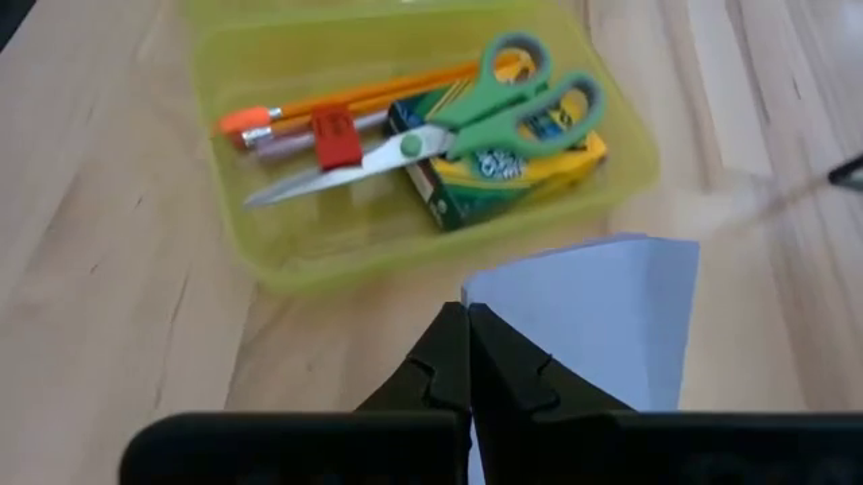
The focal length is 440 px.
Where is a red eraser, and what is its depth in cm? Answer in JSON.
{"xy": [335, 138], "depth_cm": 20.6}
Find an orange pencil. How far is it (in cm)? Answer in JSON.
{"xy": [337, 100], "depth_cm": 23.5}
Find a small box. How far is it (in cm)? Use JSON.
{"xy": [519, 165], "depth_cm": 22.2}
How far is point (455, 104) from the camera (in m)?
0.221
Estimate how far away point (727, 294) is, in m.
0.252
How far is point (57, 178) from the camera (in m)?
0.195
